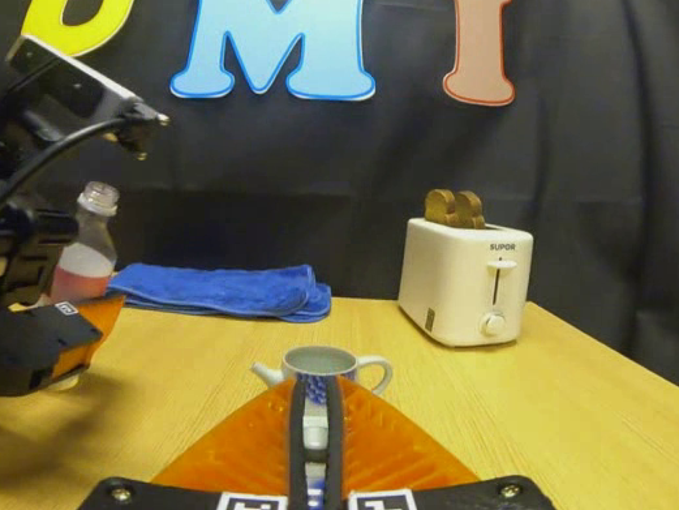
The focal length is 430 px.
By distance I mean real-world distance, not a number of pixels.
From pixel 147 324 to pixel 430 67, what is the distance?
653 millimetres

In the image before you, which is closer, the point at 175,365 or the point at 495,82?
the point at 175,365

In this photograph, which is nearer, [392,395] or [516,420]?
[516,420]

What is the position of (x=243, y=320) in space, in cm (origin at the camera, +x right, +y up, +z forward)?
(-13.3, -10.6, 57.1)

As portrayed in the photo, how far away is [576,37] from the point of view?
0.65 metres

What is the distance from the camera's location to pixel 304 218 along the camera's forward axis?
696 millimetres

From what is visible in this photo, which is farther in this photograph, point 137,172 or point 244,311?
point 137,172

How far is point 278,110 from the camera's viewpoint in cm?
64.8

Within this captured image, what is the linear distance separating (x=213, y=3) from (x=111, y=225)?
50.4cm

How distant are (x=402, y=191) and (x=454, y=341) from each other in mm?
316

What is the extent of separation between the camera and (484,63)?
66.2 centimetres

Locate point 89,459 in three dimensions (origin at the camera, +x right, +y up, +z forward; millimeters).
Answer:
(-167, -171, 220)

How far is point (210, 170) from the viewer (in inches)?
26.11

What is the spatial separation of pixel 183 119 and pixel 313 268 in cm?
37.0

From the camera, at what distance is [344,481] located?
0.286ft

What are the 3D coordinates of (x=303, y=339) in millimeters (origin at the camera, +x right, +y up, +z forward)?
(-45, -124, 524)

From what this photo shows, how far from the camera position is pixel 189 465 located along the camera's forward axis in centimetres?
8.9

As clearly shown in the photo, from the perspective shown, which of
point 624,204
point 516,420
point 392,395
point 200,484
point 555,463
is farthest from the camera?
point 624,204

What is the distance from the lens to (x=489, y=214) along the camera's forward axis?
2.347 feet

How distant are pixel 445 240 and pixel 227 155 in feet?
1.28

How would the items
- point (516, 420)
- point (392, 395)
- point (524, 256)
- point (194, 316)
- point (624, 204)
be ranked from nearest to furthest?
1. point (516, 420)
2. point (392, 395)
3. point (524, 256)
4. point (194, 316)
5. point (624, 204)

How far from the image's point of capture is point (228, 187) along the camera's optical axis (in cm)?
67.2

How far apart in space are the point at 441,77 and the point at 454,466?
0.72 metres
